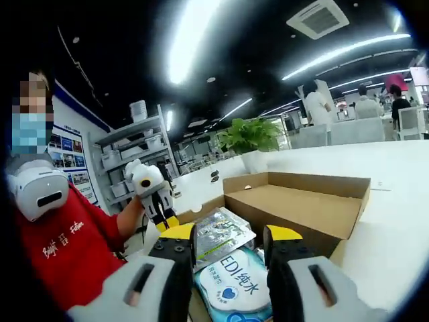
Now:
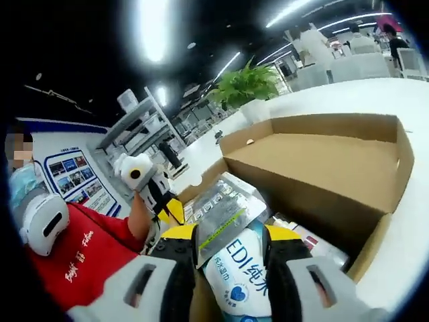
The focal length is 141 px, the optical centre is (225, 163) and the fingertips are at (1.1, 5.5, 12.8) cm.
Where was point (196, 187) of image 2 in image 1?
[195, 213]
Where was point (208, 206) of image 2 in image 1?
[204, 230]
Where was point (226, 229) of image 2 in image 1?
[221, 248]
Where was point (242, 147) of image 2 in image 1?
[240, 190]
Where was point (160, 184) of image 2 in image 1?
[164, 200]
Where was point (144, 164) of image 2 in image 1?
[156, 177]
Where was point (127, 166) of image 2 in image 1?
[140, 173]
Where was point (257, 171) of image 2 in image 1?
[251, 209]
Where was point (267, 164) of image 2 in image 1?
[260, 206]
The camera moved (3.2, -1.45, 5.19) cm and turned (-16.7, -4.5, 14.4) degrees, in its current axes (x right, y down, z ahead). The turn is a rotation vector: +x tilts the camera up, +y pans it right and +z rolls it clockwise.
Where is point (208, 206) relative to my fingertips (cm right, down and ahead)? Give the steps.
Match in image 1: (204, 230)
Lens distortion: too large to triangulate
Depth by eye: about 22.0 cm
Right of the camera: about -2.9 cm
Down from the camera: about 7.0 cm
Offset = (right, down, depth) - fingertips = (-2.9, 7.0, 22.0) - (1.1, 5.5, 12.8) = (-4.0, 1.5, 9.2) cm
Between the fingers? no
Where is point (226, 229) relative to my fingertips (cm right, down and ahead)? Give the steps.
Match in image 1: (221, 248)
Lens distortion: too large to triangulate
Depth by eye: about 15.4 cm
Right of the camera: about 0.1 cm
Down from the camera: about 7.9 cm
Offset = (right, down, depth) - fingertips = (0.1, 7.9, 15.4) - (1.1, 5.5, 12.8) = (-1.0, 2.4, 2.6) cm
Between the fingers? no
